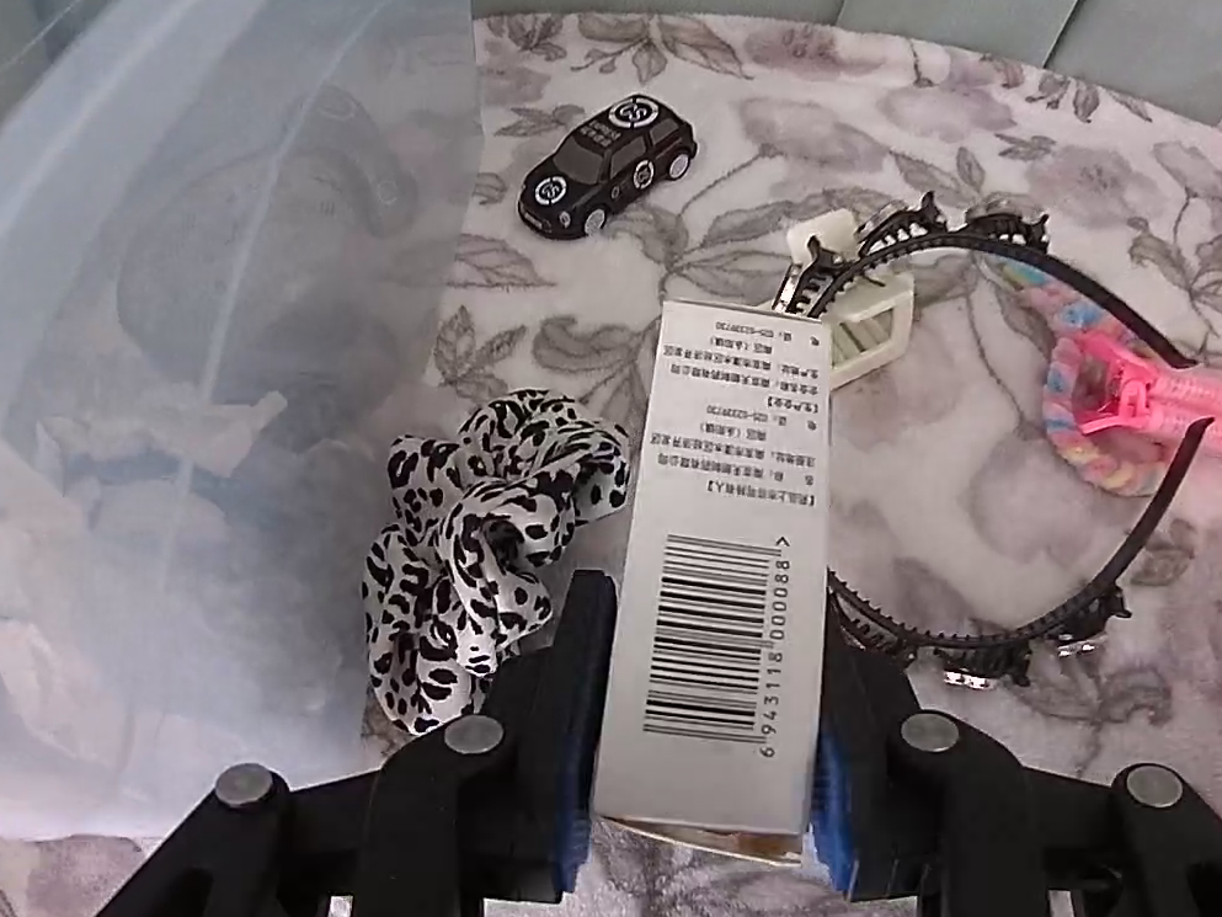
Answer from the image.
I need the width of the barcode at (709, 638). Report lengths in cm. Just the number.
1.3
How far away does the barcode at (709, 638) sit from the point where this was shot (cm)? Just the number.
8.3
